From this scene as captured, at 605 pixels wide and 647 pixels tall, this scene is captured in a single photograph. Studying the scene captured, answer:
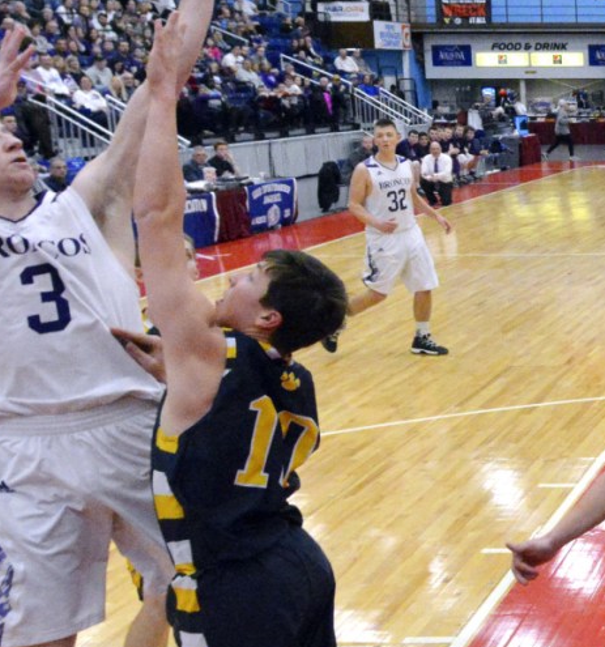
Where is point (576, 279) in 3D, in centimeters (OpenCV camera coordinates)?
(298, -48, 1469)

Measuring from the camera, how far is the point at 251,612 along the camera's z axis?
2.96 metres

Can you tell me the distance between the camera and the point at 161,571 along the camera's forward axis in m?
3.87

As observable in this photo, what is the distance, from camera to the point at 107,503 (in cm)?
369

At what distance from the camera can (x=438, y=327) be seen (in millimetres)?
12320

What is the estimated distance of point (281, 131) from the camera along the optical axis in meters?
25.3

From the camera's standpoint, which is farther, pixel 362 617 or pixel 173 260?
pixel 362 617

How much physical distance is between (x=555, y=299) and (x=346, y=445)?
5.57m

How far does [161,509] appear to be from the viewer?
3.02 metres

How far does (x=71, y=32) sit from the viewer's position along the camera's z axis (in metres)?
23.6

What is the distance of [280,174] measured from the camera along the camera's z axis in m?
24.6

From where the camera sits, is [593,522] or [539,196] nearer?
[593,522]

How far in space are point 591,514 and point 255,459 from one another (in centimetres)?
103

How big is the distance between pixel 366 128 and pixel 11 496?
2672cm

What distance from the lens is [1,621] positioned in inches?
144

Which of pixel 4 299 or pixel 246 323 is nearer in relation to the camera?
pixel 246 323

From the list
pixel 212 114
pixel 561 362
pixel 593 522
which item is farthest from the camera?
pixel 212 114

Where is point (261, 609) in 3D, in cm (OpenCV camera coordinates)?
(-9, 63, 296)

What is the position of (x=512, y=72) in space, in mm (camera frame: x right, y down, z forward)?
(5940, -7053, 38655)

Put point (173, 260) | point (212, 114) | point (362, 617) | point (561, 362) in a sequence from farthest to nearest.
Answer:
1. point (212, 114)
2. point (561, 362)
3. point (362, 617)
4. point (173, 260)

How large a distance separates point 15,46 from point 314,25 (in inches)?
1271

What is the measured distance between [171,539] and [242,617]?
0.79 ft

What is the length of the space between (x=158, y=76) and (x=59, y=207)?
2.82 ft
